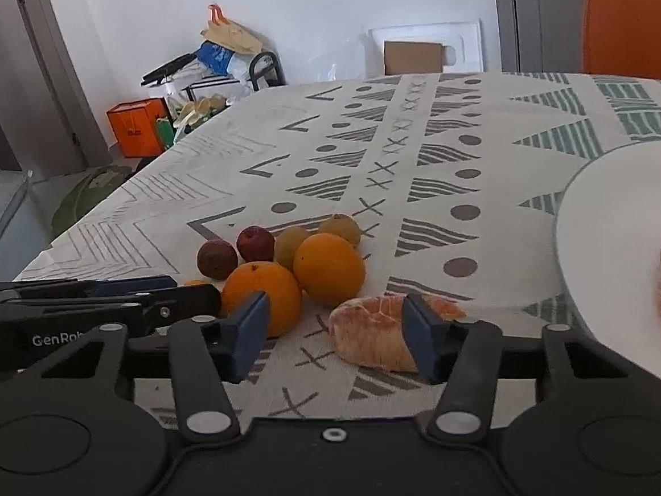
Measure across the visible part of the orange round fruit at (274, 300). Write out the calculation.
Real span ~ 4.2 cm
Edges: (229, 276), (300, 314)
Span in pixels = sqrt((300 - 229)**2 + (314 - 276)**2) = 81 px
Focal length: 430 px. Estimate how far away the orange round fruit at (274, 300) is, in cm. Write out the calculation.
Distance = focal length * real span / span in pixels = 430 * 4.2 / 81 = 22.3 cm
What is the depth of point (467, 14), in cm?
148.2
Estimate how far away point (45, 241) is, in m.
1.42
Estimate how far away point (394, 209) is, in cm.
27.6
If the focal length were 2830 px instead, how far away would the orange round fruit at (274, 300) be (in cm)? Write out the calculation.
Distance = focal length * real span / span in pixels = 2830 * 4.2 / 81 = 146.7 cm
